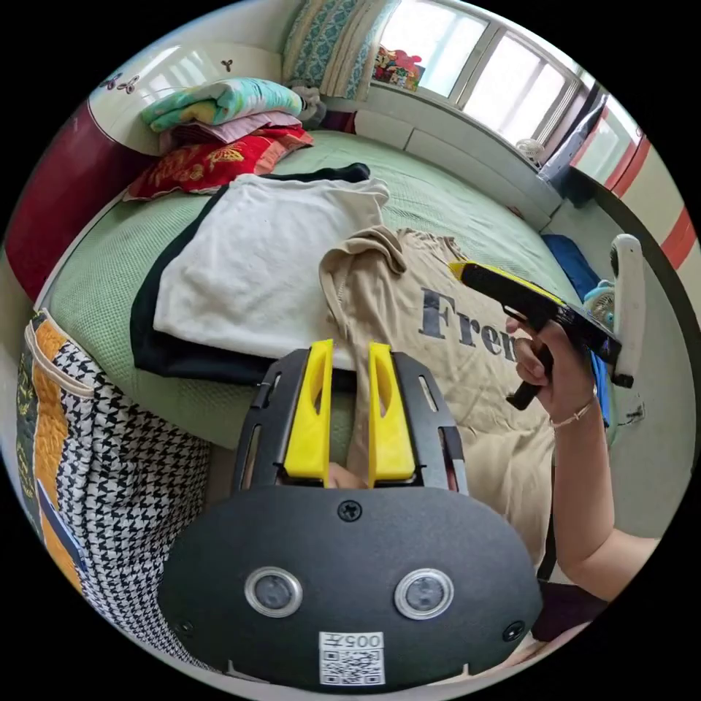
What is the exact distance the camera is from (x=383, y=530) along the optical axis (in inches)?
1.66

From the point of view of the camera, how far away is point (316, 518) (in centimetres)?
4.5

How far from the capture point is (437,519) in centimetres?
4.4

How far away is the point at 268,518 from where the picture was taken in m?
0.043
